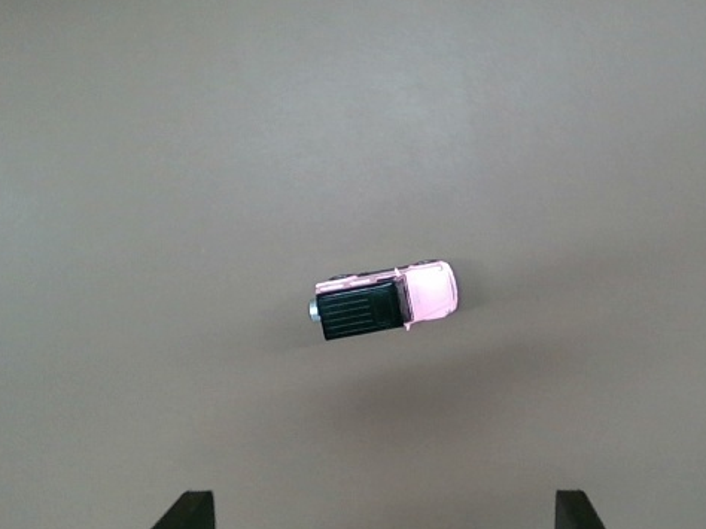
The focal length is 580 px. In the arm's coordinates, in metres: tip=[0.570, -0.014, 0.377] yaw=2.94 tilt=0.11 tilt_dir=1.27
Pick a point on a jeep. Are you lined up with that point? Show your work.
Jeep: pixel (385, 303)
Where the gripper would land: (416, 272)
Offset right in the picture ≈ -0.027 m
Offset up in the picture ≈ -0.021 m
Picture right, in the arm's axes = (cos(yaw), sin(yaw)) = (cos(2.94), sin(2.94)) = (-0.980, 0.200)
Picture up, in the arm's axes = (-sin(yaw), cos(yaw)) = (-0.200, -0.980)
Move = offset right · picture right + offset up · picture up = -0.027 · (-0.980, 0.200) + (-0.021) · (-0.200, -0.980) = (0.031, 0.015) m
New position = tip + move = (0.570, -0.014) + (0.031, 0.015) = (0.601, 0.001) m
Distance to move = √(0.031² + 0.015²) = 0.034 m
Lined up (within 0.02 m)? 0.034 ≥ 0.02, so no
